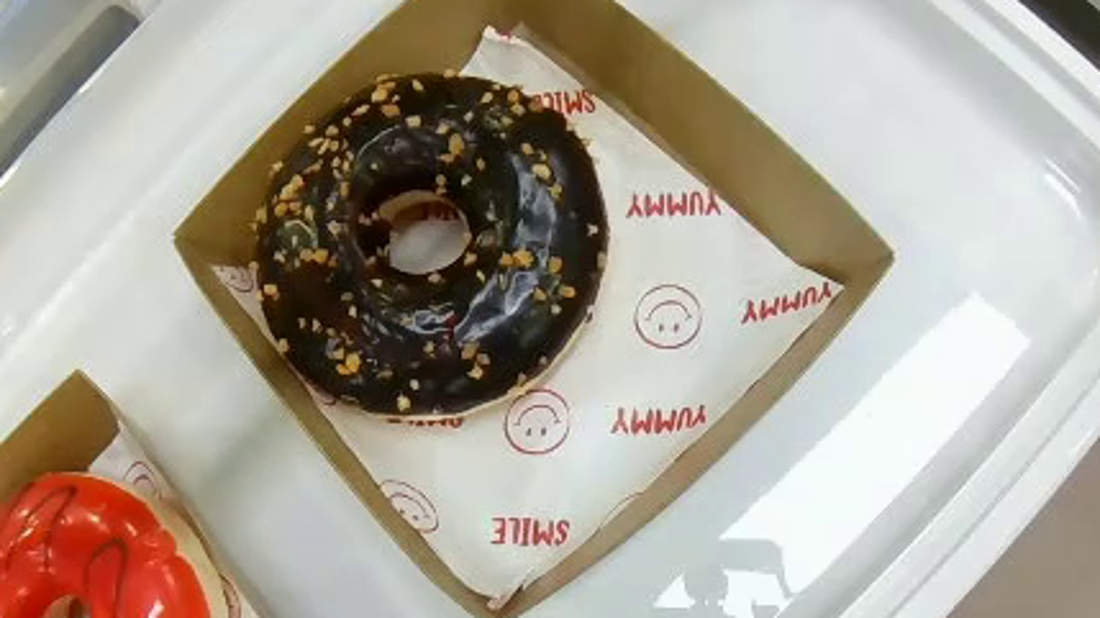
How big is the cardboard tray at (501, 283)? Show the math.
Real span ~ 13.8 cm
Edge pixels: (321, 450), (717, 85)
Span in the image = sqrt((717 - 321)**2 + (450 - 85)**2) = 539 px
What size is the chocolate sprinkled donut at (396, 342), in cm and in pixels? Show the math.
Real span ~ 9.1 cm
Edge pixels: (257, 258), (607, 231)
Span in the image = sqrt((607 - 257)**2 + (258 - 231)**2) = 351 px
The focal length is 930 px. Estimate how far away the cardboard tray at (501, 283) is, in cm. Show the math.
Distance from the camera = focal length * real span / span in the image = 930 * 13.8 / 539 = 23.8 cm
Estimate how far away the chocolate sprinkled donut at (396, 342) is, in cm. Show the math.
Distance from the camera = focal length * real span / span in the image = 930 * 9.1 / 351 = 24.1 cm
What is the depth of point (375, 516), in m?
0.229
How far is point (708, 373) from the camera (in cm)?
22.9
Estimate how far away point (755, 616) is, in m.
0.217
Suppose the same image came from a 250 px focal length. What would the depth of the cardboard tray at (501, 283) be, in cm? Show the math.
Distance from the camera = focal length * real span / span in the image = 250 * 13.8 / 539 = 6.4 cm
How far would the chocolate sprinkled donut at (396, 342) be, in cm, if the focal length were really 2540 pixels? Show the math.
Distance from the camera = focal length * real span / span in the image = 2540 * 9.1 / 351 = 65.9 cm
